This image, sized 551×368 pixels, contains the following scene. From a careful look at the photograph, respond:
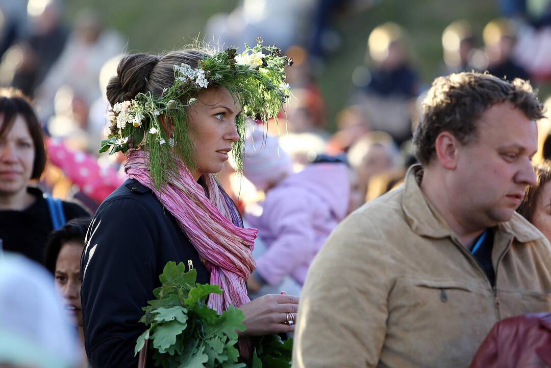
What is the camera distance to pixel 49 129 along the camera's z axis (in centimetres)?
2056

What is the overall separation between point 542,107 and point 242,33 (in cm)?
2201

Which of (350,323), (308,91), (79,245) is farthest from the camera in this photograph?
(308,91)

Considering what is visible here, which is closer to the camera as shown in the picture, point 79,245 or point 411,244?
point 411,244

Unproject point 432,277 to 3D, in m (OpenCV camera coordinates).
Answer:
(0.52, 0.31, 5.08)

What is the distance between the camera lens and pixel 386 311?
502 centimetres

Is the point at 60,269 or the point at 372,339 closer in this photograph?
the point at 372,339

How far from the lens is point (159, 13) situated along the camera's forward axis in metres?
36.2

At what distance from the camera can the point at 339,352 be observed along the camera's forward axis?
4891 millimetres

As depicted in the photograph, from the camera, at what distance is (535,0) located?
24.1 meters

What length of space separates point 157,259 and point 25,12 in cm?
2668

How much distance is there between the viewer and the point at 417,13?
1215 inches

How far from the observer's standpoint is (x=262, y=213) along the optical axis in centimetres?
1080

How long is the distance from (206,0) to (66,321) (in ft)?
109

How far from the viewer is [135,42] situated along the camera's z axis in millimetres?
34437

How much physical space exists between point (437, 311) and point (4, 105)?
15.1ft

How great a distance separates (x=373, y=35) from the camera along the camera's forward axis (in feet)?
78.5

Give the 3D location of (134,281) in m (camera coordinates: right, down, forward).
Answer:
(-0.54, 0.38, 5.97)

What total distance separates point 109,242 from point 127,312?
0.28 m

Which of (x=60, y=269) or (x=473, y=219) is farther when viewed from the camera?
(x=60, y=269)

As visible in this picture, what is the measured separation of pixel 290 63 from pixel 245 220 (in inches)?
154

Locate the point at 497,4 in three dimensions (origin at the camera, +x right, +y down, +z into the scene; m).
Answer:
(4.21, -3.41, 29.36)

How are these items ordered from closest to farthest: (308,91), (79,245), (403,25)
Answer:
1. (79,245)
2. (308,91)
3. (403,25)
